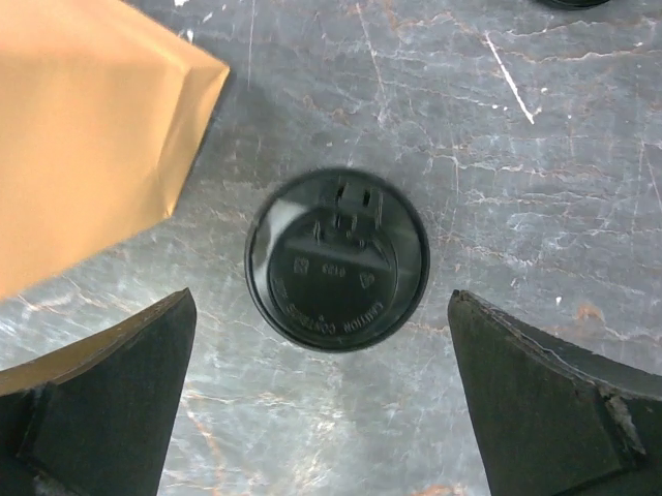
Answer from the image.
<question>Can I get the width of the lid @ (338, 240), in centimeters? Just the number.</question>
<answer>8.5</answer>
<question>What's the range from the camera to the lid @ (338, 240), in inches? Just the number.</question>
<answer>7.9</answer>
